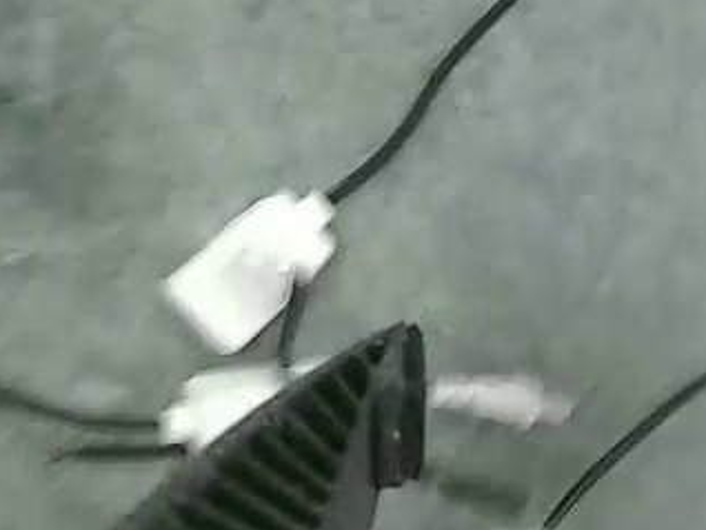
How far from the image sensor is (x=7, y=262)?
1.052 feet

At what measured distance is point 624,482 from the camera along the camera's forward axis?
41.0 cm

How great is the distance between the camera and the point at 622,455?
1.347 ft

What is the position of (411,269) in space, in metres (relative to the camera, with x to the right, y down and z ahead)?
(0.022, 0.002, 0.375)

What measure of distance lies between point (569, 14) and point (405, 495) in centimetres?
20.7

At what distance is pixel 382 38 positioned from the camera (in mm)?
375

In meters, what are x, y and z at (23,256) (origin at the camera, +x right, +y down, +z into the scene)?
(-0.098, -0.003, 0.322)

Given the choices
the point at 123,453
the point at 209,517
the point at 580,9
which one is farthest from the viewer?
the point at 580,9

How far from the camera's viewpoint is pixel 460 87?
388 mm

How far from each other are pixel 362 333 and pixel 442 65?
108 mm

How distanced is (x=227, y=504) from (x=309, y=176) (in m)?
0.267

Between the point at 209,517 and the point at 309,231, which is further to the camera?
the point at 309,231

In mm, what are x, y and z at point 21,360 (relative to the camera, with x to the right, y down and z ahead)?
(-97, 28, 321)

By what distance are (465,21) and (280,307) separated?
0.444 feet

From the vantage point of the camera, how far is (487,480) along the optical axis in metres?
0.384

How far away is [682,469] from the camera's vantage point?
0.422 metres

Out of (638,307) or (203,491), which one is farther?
(638,307)

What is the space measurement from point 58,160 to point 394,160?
0.115 meters

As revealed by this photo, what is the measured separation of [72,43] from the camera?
33.0 centimetres

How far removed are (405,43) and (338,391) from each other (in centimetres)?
27.9

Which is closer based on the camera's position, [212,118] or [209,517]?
[209,517]

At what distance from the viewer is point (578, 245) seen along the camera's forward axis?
408 mm

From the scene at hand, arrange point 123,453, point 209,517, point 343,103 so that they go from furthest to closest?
point 343,103
point 123,453
point 209,517
